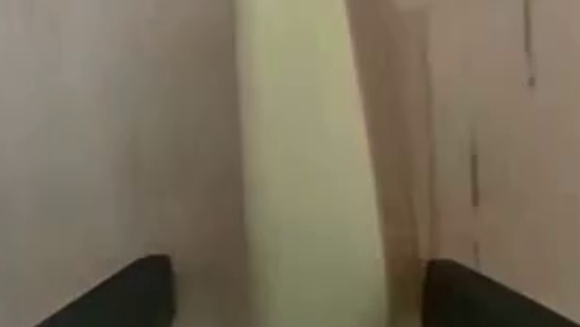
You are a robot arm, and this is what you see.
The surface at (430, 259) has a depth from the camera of 10 cm.
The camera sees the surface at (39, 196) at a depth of 10 cm.
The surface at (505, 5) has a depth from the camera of 10 cm.
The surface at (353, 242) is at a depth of 10 cm.
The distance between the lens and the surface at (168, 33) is 10 cm.
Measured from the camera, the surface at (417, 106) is 10 cm away.
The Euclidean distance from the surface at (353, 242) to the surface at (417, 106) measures 2 cm.
